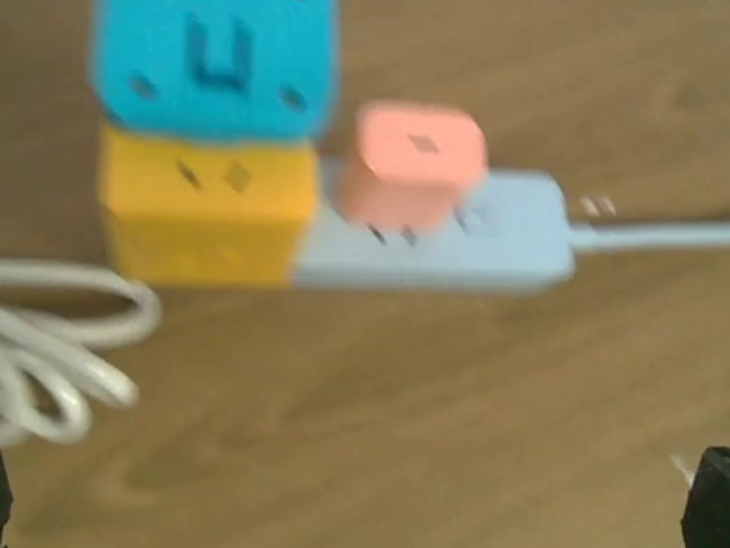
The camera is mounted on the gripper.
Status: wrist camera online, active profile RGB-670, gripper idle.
**Who is nearer to the camera, the point at column 484, row 243 or the point at column 45, row 384?**
The point at column 45, row 384.

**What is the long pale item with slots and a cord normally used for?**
Powering several devices from one outlet

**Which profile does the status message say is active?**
The active profile is RGB-670.

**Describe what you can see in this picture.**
A pale power strip lies on a brown wood-grain surface, with yellow, blue and pink blocks on or next to it. A looped white cable sits on the left, and dark gripper tips show at the lower edges. The picture is somewhat blurry.

**Note to self: check how much farther the socket located at column 453, row 256 is from the camera than the point at column 410, row 143. Answer in inches.**
1.5 in.

**i need the depth for the pink plug located at column 419, row 163
Answer in inches.**
9.4 in.

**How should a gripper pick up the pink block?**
Grip opposite sides and lift straight up

